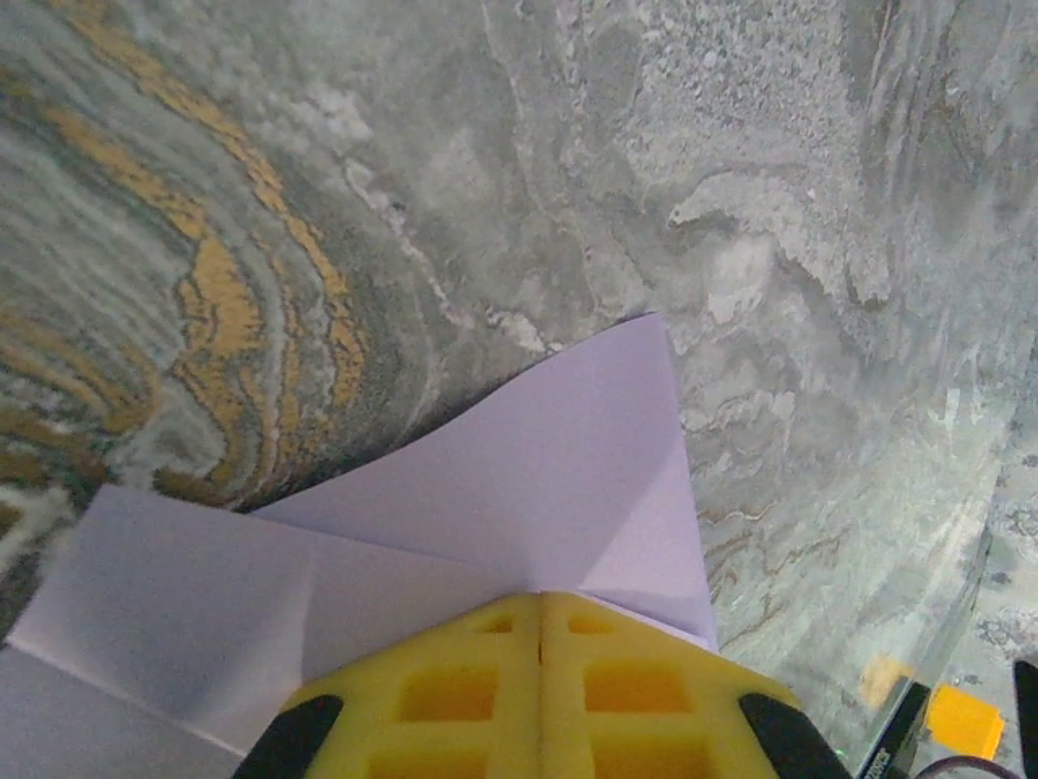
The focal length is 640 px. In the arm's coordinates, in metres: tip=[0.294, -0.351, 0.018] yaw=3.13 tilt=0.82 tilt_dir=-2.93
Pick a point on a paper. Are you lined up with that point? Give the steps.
Paper: pixel (185, 615)
Going straight down, the gripper lands at: (523, 622)
Offset right in the image ≈ -0.044 m
Offset up in the image ≈ 0.025 m
Image right, in the arm's axes = (cos(yaw), sin(yaw)) = (cos(3.13), sin(3.13)) = (-1.000, 0.012)
Image up, in the arm's axes = (-sin(yaw), cos(yaw)) = (-0.012, -1.000)
Move = offset right × image right + offset up × image up = -0.044 × (-1.000, 0.012) + 0.025 × (-0.012, -1.000) = (0.044, -0.026) m
New position = tip + move = (0.294, -0.351) + (0.044, -0.026) = (0.338, -0.377) m
Distance to move = √(0.044² + (-0.026)²) = 0.051 m
Lined up (within 0.02 m)? 0.051 ≥ 0.02, so no
